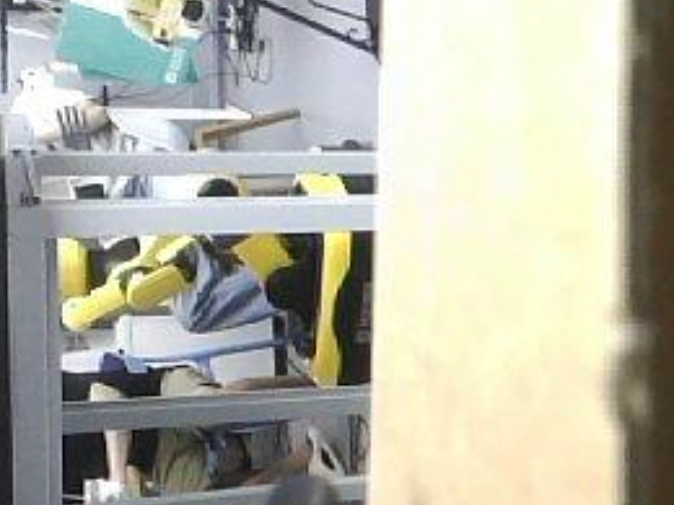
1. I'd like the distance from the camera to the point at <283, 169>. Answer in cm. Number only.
276.0
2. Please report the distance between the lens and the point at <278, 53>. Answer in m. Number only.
4.831
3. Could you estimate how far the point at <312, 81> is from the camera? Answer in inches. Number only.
171.8
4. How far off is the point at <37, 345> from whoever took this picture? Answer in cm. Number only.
186.3
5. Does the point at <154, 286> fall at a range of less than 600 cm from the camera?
Yes
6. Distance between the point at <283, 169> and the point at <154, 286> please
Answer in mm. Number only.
751
